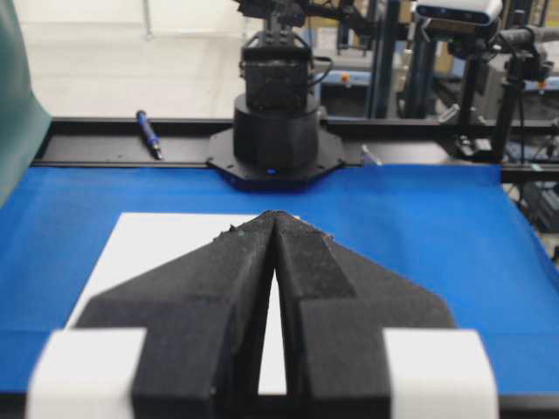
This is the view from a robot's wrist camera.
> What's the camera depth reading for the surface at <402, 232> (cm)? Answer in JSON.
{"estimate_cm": 15}
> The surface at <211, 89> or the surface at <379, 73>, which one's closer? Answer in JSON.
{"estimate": "surface at <379, 73>"}
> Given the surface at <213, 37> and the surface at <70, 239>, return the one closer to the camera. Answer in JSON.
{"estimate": "surface at <70, 239>"}
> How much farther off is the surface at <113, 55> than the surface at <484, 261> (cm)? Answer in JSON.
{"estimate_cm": 316}
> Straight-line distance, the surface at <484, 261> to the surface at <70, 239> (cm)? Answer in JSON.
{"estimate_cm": 61}
